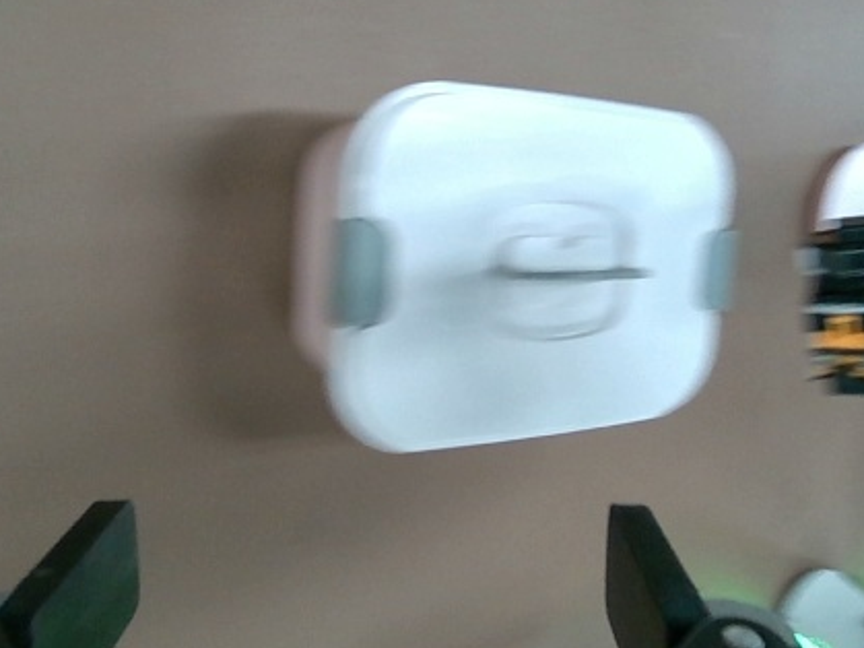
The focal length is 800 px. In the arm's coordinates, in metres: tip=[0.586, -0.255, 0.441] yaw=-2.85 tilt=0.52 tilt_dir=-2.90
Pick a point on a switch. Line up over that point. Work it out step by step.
Switch: at (844, 331)
Going straight down, the gripper lands at: (83, 279)
Error right in the image ≈ 0.295 m
Error up in the image ≈ -0.008 m
Image right, in the arm's axes = (cos(yaw), sin(yaw)) = (cos(-2.85), sin(-2.85)) = (-0.958, -0.287)
Image up, in the arm's axes = (-sin(yaw), cos(yaw)) = (0.287, -0.958)
Move = error right × image right + error up × image up = 0.295 × (-0.958, -0.287) + (-0.008) × (0.287, -0.958) = (-0.285, -0.077) m
New position = tip + move = (0.586, -0.255) + (-0.285, -0.077) = (0.301, -0.332) m
Length of the move = √((-0.285)² + (-0.077)²) = 0.295 m
Lined up before moving (within 0.02 m)? 0.295 ≥ 0.02, so no
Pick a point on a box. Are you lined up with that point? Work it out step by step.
Box: at (518, 258)
Going straight down, the gripper lands at: (83, 279)
Error right in the image ≈ 0.253 m
Error up in the image ≈ 0.009 m
Image right, in the arm's axes = (cos(yaw), sin(yaw)) = (cos(-2.85), sin(-2.85)) = (-0.958, -0.287)
Image up, in the arm's axes = (-sin(yaw), cos(yaw)) = (0.287, -0.958)
Move = error right × image right + error up × image up = 0.253 × (-0.958, -0.287) + 0.009 × (0.287, -0.958) = (-0.240, -0.081) m
New position = tip + move = (0.586, -0.255) + (-0.240, -0.081) = (0.346, -0.336) m
Length of the move = √((-0.240)² + (-0.081)²) = 0.253 m
Lined up (within 0.02 m)? 0.253 ≥ 0.02, so no
